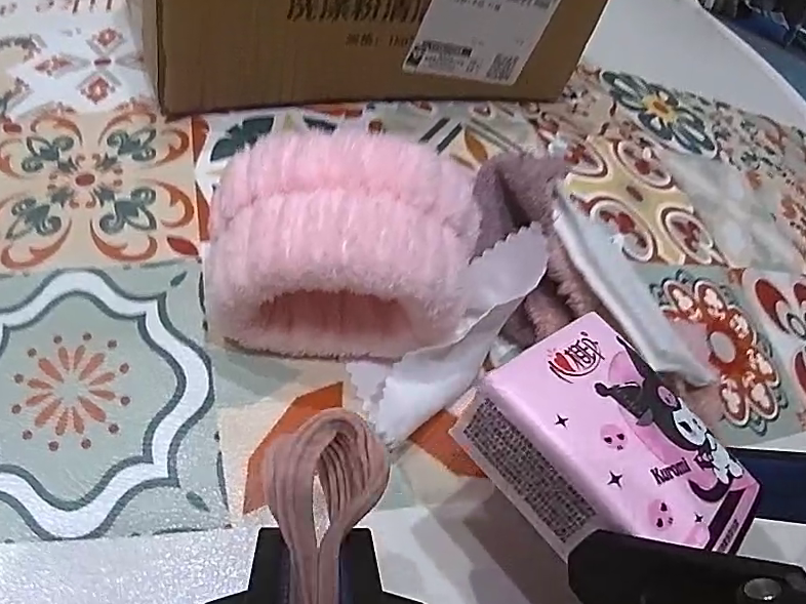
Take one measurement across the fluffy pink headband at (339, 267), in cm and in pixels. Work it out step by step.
Actual size ≈ 6.9 cm
Opposite edges: (330, 356), (354, 132)
Size in the image = √((354 - 330)² + (356 - 132)²) = 225 px
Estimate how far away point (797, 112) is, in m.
0.460
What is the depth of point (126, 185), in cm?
23.6
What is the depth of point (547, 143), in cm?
30.2
